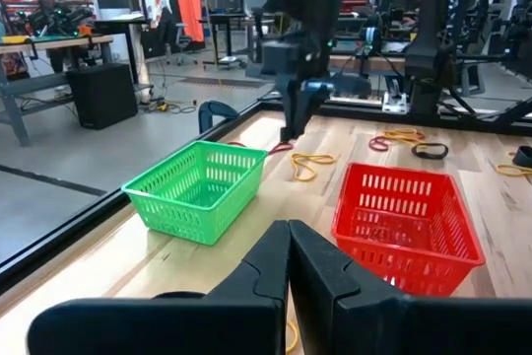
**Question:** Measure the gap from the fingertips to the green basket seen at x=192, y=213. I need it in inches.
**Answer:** 8.2 inches.

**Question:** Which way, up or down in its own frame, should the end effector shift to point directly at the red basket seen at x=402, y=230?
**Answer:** Down.

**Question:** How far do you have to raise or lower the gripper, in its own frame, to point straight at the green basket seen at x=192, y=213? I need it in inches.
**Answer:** 3.1 inches down.

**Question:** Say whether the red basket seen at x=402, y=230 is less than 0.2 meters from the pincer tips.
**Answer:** No.

